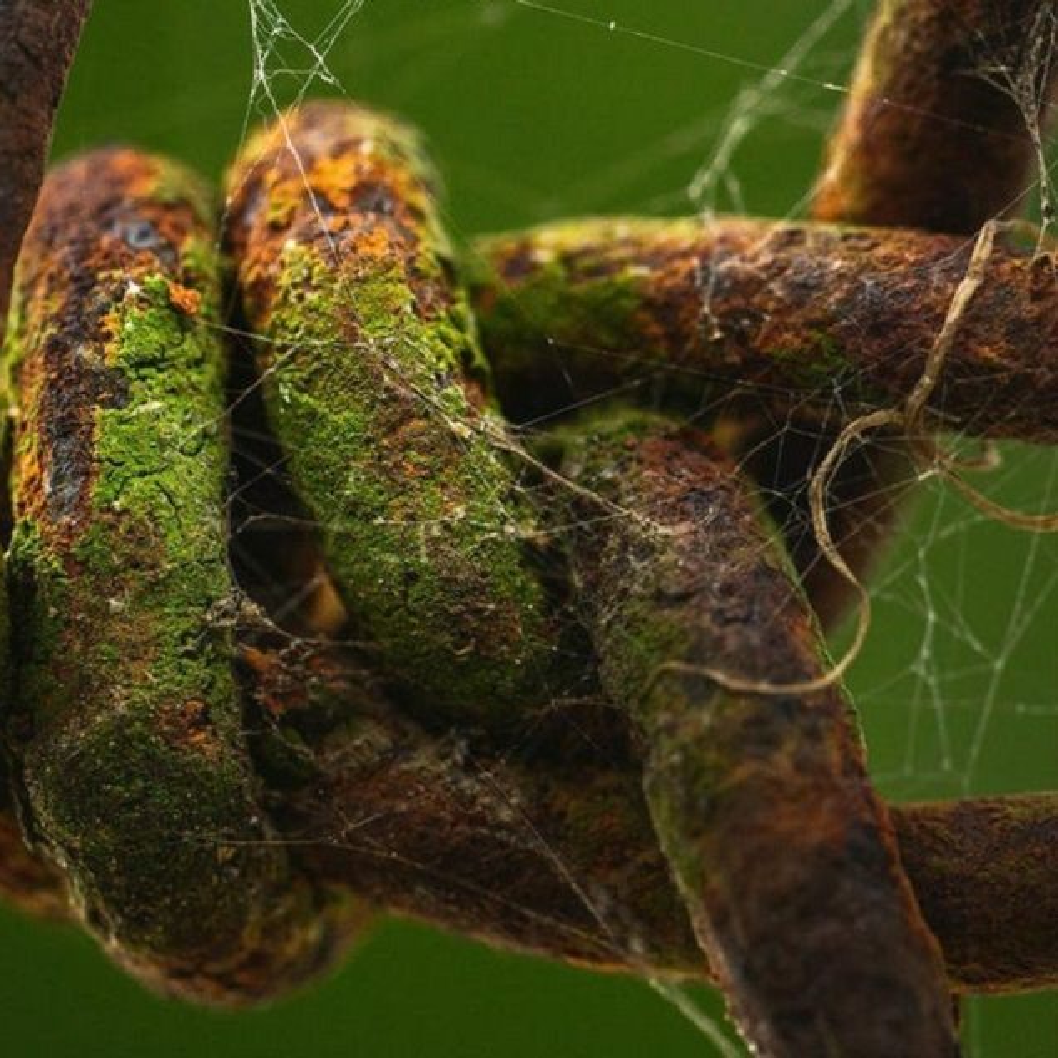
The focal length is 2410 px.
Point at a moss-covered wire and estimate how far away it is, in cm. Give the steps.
Position in the image: (141, 590)
Edges: (87, 156), (188, 991)
Size in pixels = sqrt((188 - 87)^2 + (991 - 156)^2) = 841 px
True size ≈ 1.1 cm
Distance = focal length * true size / size in pixels = 2410 * 1.1 / 841 = 3.2 cm
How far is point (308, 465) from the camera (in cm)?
3.3
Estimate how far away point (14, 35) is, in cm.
2.9
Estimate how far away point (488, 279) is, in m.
0.037
